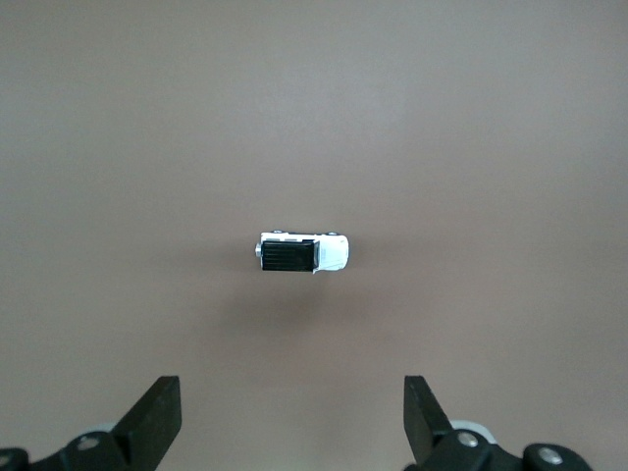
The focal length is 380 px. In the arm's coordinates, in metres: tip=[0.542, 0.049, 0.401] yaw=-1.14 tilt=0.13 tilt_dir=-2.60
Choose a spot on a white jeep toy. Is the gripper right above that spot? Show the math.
White jeep toy: pixel (282, 250)
Where the gripper would land: (305, 222)
Gap right in the picture ≈ -0.033 m
Gap up in the picture ≈ -0.028 m
Picture right, in the arm's axes = (cos(yaw), sin(yaw)) = (cos(-1.14), sin(-1.14)) = (0.418, -0.909)
Picture up, in the arm's axes = (-sin(yaw), cos(yaw)) = (0.909, 0.418)
Move = gap right * picture right + gap up * picture up = -0.033 * (0.418, -0.909) + (-0.028) * (0.909, 0.418) = (-0.039, 0.018) m
New position = tip + move = (0.542, 0.049) + (-0.039, 0.018) = (0.503, 0.067) m
Distance to move = sqrt((-0.039)^2 + 0.018^2) = 0.043 m
Lined up (within 0.02 m)? 0.043 >= 0.02, so no
